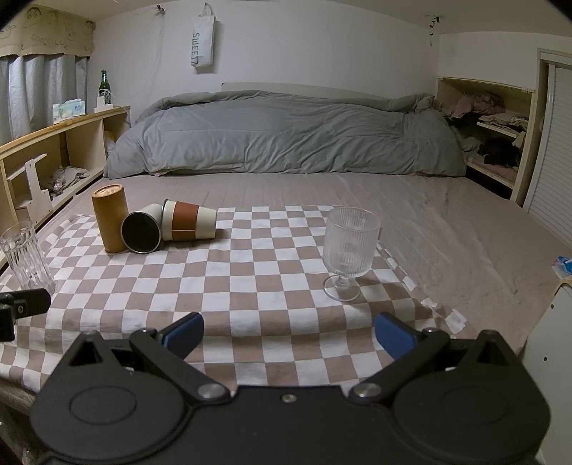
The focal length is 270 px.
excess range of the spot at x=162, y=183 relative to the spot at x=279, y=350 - 63.9 centimetres
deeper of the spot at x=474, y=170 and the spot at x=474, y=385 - The spot at x=474, y=170
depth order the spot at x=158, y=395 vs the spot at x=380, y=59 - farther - The spot at x=380, y=59
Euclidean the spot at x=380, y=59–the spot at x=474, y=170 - 89.6 centimetres
